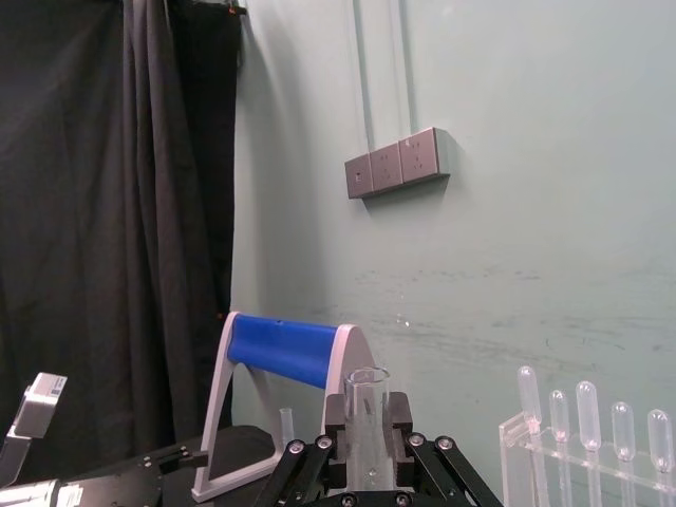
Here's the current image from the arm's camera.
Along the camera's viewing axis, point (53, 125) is 113 centimetres out.
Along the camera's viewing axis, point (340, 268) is 107 centimetres out.
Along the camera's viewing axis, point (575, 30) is 61 centimetres out.
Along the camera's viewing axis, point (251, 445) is 80 centimetres out.
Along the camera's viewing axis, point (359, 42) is 95 centimetres out.
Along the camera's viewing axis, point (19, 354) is 108 centimetres out.
